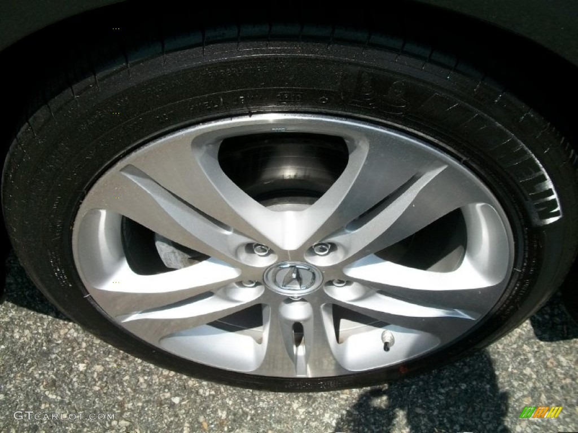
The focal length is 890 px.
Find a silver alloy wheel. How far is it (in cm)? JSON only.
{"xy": [294, 273], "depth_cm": 103.1}
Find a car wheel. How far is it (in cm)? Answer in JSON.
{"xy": [290, 208], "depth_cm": 104.6}
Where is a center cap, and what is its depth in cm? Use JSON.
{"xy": [293, 278], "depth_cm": 104.1}
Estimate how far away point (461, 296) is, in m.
1.040
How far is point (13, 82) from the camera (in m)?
0.944
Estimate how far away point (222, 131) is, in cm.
90.0
